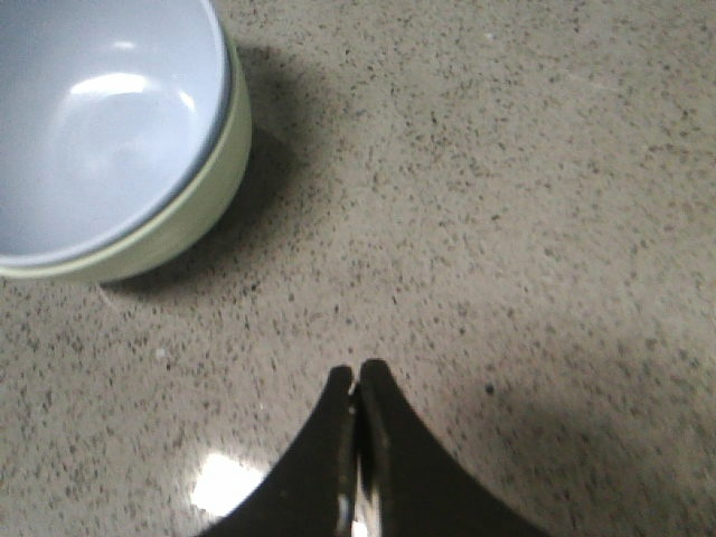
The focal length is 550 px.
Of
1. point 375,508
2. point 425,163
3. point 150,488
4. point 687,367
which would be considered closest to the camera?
point 375,508

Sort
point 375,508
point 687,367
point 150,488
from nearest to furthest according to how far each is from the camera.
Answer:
1. point 375,508
2. point 687,367
3. point 150,488

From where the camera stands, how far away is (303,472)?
0.075m

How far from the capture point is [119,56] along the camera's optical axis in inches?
9.97

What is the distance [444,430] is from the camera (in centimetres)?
19.4

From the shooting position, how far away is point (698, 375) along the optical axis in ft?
0.599

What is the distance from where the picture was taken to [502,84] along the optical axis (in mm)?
243

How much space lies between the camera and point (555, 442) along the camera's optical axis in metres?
0.185

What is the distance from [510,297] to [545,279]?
1.4cm

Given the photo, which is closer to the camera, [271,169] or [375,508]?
[375,508]

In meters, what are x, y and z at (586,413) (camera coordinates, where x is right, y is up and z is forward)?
(0.078, -0.053, 0.186)

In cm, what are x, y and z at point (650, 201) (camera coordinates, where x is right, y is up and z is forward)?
(11.1, 2.0, 20.8)

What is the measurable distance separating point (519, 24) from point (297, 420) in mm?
199

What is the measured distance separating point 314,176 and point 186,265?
0.070 m

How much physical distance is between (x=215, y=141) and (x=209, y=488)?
0.126 metres

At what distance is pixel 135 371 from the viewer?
9.06 inches

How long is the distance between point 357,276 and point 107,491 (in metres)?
0.127

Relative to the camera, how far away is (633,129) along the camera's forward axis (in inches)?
8.70

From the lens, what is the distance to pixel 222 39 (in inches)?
7.61

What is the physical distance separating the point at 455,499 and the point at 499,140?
189 mm

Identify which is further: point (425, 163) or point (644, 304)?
point (425, 163)

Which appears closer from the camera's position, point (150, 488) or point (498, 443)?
point (498, 443)

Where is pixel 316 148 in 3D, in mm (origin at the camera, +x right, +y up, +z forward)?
(-18, 49, 253)
